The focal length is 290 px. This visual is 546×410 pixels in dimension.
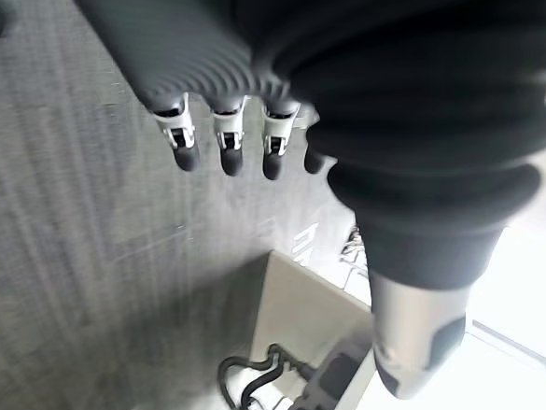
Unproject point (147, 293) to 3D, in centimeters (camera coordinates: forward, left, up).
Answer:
(100.8, 43.7, -31.2)

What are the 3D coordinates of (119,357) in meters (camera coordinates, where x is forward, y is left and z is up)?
(1.020, 0.551, -0.546)

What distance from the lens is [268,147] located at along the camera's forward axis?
16.4 cm

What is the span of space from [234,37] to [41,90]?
0.693m

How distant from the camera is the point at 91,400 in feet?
3.256

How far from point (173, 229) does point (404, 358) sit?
986 mm

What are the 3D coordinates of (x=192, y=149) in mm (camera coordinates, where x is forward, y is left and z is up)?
(175, 47, 32)

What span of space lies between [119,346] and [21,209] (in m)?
0.608

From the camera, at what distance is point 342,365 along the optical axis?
116.5 centimetres

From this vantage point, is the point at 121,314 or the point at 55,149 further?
the point at 121,314

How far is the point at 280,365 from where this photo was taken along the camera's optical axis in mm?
1274

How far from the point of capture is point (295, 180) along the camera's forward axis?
59.26 inches

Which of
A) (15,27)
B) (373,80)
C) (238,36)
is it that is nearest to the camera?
(373,80)

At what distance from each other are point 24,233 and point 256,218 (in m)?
0.852

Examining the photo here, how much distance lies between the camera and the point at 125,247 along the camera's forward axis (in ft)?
2.833

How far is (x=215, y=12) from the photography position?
70mm

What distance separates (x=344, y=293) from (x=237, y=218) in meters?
0.663

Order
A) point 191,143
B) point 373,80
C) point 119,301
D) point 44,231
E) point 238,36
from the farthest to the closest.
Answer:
point 119,301 > point 44,231 > point 191,143 > point 238,36 > point 373,80

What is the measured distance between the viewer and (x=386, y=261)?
5.9 centimetres

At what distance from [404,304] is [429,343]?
0.013 m

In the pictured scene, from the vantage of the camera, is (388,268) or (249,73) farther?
(249,73)

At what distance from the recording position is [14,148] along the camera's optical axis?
1.917 ft

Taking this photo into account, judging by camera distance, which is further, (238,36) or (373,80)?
(238,36)
